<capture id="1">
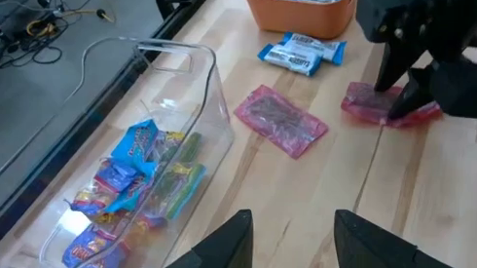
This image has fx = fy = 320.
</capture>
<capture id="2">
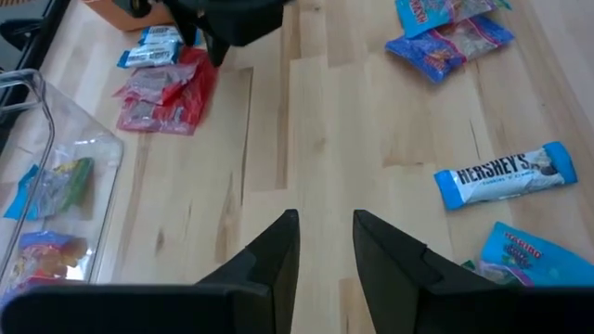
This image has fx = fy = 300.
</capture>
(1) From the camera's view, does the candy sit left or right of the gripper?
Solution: Right
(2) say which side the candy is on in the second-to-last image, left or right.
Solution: Right
